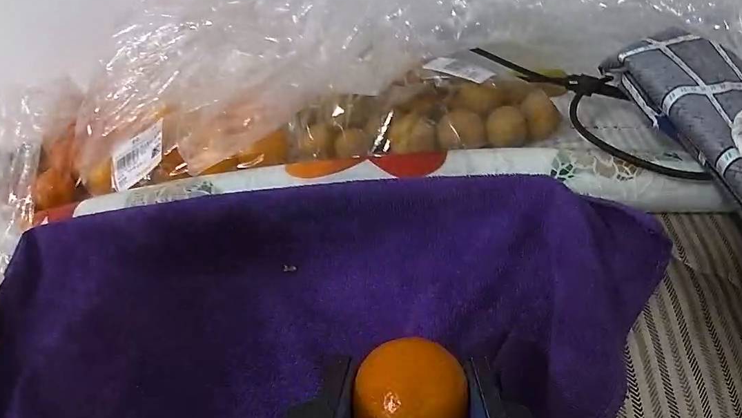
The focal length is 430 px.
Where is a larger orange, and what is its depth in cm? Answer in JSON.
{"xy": [411, 384], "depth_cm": 9.8}
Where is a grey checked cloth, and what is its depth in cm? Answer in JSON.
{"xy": [683, 79], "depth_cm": 16.8}
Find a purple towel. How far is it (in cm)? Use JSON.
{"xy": [166, 334], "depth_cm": 18.1}
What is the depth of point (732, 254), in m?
0.17
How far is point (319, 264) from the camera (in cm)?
19.1
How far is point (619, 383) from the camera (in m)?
0.11
